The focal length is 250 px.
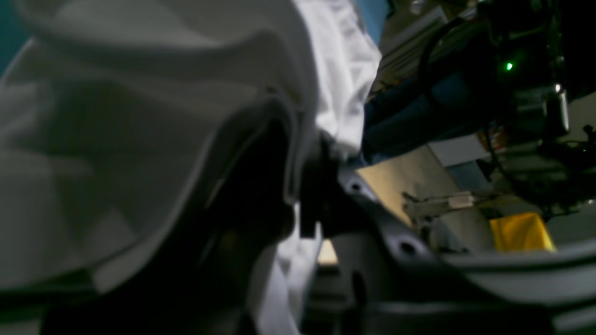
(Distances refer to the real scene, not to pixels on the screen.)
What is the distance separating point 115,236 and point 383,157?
1.019 m

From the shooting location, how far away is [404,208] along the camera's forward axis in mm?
2009

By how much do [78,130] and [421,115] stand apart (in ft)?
3.003

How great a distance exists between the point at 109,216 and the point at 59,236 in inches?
0.80

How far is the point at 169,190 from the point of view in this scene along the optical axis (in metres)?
0.143

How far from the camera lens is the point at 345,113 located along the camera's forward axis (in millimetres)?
254

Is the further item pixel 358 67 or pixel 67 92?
pixel 358 67

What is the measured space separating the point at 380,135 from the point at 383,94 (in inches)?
6.03

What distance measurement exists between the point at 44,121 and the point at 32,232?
0.053 metres

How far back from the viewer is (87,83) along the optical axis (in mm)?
134

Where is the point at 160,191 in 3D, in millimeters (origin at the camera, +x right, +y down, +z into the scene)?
(-80, 12, 142)

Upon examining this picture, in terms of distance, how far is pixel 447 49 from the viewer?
781 millimetres

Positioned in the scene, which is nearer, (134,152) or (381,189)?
(134,152)

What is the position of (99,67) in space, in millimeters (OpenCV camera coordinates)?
(-111, -56, 136)

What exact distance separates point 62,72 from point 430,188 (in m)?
2.795

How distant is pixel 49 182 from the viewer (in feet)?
0.390

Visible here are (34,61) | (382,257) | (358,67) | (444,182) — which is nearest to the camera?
(382,257)

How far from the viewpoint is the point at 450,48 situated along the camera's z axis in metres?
0.769

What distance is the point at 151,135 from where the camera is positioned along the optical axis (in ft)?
0.484

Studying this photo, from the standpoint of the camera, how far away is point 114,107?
5.49 inches

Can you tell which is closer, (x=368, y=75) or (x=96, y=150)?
(x=96, y=150)

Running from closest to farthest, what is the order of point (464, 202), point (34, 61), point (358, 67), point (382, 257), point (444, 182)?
point (382, 257), point (34, 61), point (358, 67), point (464, 202), point (444, 182)

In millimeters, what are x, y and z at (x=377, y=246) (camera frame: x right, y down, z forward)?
(20, 20, 67)
